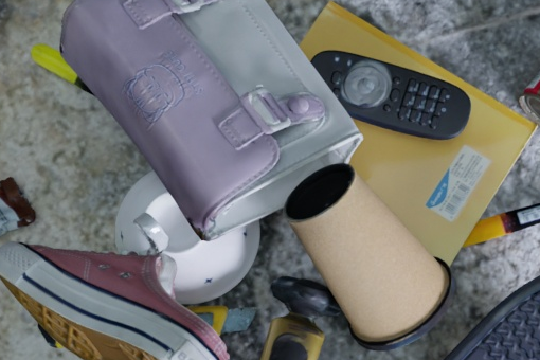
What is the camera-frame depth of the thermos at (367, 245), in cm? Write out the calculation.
Edges: (319, 170), (415, 338)
True span parallel to the image plane ≈ 14.5 cm
Apparent span = √((415 - 319)² + (338 - 170)²) = 193 px
Focal length ≈ 970 px
Depth = focal length · true span / apparent span = 970 · 14.5 / 193 = 72.9 cm
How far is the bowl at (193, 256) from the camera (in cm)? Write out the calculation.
Edges: (117, 213), (246, 274)
True span parallel to the image plane ≈ 11.3 cm
Apparent span = √((246 - 117)² + (274 - 213)²) = 143 px
Depth = focal length · true span / apparent span = 970 · 11.3 / 143 = 76.7 cm
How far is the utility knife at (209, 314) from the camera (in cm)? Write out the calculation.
Edges: (47, 338), (252, 320)
True span parallel to the image plane ≈ 16.5 cm
Apparent span = √((252 - 47)² + (338 - 320)²) = 206 px
Depth = focal length · true span / apparent span = 970 · 16.5 / 206 = 77.7 cm
